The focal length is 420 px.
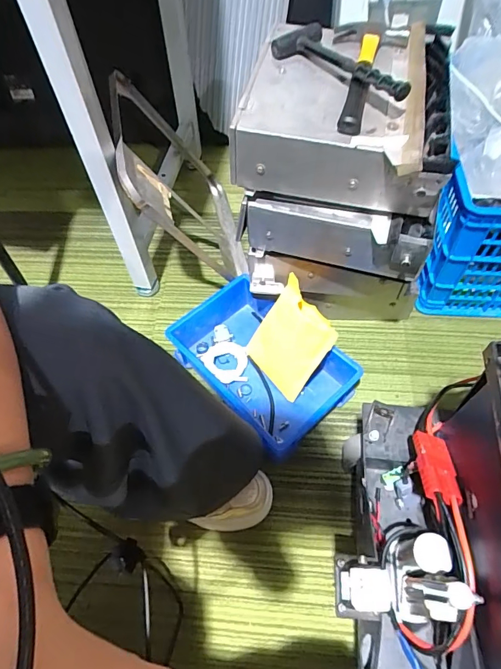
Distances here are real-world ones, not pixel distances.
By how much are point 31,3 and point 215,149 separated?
85.2 cm

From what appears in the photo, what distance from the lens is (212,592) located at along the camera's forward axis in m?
0.603

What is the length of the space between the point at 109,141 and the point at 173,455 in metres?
0.494

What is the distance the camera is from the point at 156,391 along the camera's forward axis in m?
0.338

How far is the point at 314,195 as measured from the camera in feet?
1.859

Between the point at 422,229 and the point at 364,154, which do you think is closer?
the point at 364,154

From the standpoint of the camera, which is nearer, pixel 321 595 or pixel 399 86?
pixel 399 86

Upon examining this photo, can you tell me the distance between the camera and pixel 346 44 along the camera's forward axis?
2.173ft

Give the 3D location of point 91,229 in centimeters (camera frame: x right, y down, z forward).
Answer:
(-40.9, -26.9, 106.8)

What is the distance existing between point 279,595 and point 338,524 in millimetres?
133

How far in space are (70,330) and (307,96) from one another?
1.444 ft

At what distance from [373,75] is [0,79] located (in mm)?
1179

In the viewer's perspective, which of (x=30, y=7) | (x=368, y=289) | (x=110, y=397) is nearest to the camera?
(x=110, y=397)

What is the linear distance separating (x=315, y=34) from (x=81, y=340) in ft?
2.051

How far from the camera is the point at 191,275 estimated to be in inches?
37.51

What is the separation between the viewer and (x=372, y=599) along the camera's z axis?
419mm

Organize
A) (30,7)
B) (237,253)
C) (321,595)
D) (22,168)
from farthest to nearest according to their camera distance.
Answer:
(22,168)
(237,253)
(321,595)
(30,7)

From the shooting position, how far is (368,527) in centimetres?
50.2

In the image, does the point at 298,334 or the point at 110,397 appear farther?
the point at 298,334

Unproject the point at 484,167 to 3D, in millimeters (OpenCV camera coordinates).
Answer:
(403, -287, 716)

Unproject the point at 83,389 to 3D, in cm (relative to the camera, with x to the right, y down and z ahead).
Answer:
(-11.2, 3.7, 28.0)

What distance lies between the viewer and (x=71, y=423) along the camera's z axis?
0.302m

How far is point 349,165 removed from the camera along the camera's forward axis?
0.506m
